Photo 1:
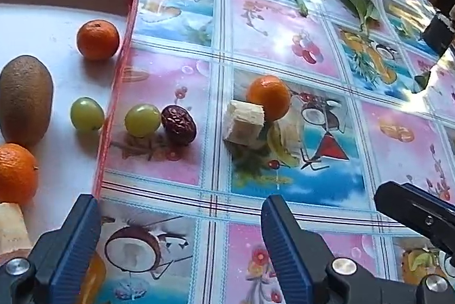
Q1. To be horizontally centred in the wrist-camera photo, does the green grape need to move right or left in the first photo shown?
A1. Right.

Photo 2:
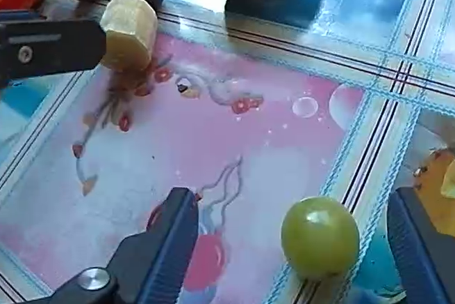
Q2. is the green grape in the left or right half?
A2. Right.

